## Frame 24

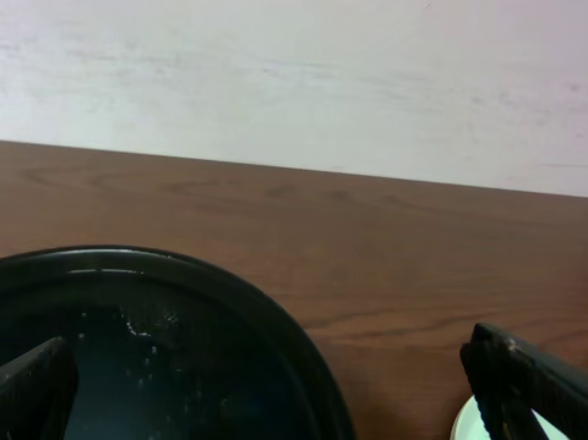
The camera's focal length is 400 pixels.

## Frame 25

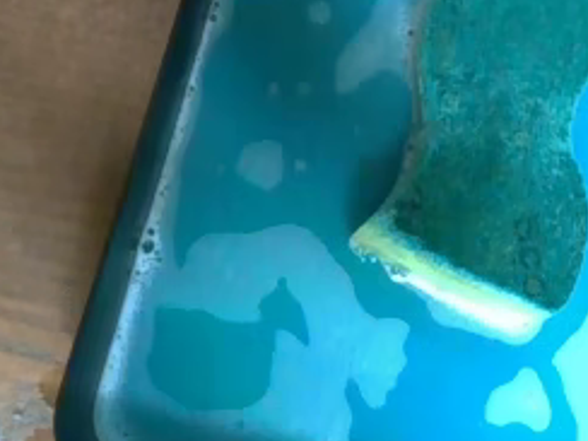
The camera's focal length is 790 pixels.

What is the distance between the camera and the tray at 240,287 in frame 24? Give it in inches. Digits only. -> 13.3
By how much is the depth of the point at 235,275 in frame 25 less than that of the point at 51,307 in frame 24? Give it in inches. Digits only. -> 2.0
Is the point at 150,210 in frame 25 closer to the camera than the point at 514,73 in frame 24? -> Yes
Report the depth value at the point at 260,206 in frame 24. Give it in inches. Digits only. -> 19.9
